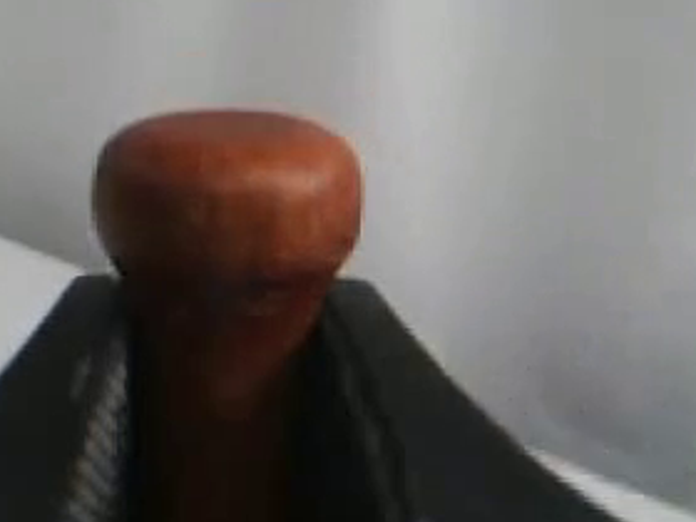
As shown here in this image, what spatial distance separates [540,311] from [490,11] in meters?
0.176

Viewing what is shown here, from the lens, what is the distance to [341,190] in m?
0.110

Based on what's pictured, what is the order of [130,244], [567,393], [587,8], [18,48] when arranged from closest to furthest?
[130,244] → [587,8] → [567,393] → [18,48]

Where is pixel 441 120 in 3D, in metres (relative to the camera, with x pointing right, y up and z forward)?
(0.056, 0.083, 0.734)

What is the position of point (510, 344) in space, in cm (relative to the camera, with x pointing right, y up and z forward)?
(9.4, -4.7, 75.4)

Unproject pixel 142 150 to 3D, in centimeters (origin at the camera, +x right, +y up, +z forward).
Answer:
(-1.8, 1.0, 10.8)

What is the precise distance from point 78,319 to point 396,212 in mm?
665

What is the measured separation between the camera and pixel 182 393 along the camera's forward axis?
0.093 metres

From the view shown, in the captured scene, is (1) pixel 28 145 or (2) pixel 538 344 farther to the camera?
(1) pixel 28 145

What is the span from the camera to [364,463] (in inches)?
3.45

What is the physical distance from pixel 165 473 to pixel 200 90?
74.5cm

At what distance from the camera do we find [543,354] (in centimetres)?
74.4

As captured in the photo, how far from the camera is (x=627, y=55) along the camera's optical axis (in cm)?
67.1

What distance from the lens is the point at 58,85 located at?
2.855ft

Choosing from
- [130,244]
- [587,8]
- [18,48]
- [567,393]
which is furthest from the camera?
[18,48]

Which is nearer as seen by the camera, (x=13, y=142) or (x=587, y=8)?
(x=587, y=8)

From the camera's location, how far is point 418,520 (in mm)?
77

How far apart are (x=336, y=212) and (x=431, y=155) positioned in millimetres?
639

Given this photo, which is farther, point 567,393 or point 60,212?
point 60,212

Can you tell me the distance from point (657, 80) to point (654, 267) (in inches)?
4.02

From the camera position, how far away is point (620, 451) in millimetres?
735

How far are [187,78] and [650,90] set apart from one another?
0.303m

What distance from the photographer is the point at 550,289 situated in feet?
2.399
